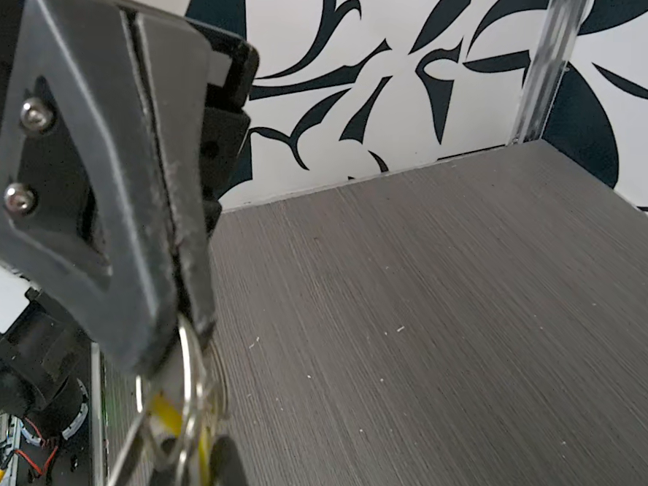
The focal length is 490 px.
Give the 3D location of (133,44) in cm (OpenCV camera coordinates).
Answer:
(-4.3, -4.2, 10.2)

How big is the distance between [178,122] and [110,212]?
0.082 ft

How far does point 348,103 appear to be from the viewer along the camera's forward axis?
0.772 meters

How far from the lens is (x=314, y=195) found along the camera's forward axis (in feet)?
2.477

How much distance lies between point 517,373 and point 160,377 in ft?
1.814

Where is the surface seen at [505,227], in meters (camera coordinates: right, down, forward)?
(0.224, -0.024, 0.733)

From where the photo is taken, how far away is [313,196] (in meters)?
0.755

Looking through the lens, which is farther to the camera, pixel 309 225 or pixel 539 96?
pixel 539 96

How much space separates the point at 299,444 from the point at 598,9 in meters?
0.689

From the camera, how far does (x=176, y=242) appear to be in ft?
0.262

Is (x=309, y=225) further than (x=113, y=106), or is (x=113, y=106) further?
(x=309, y=225)

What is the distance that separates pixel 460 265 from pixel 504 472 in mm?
234

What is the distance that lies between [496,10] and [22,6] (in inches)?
31.22

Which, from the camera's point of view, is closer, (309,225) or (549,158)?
(309,225)

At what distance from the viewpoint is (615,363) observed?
23.69 inches

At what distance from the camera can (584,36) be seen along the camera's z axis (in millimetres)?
806

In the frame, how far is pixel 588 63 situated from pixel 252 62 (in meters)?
0.792

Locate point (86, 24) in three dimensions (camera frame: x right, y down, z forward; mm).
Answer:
(-51, -44, 93)

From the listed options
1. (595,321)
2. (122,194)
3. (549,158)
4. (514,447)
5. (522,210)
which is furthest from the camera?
(549,158)

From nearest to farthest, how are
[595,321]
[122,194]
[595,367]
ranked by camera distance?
[122,194] < [595,367] < [595,321]

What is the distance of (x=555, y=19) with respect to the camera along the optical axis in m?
0.808

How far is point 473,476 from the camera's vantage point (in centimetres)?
50.3

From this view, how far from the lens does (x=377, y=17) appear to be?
0.701 m
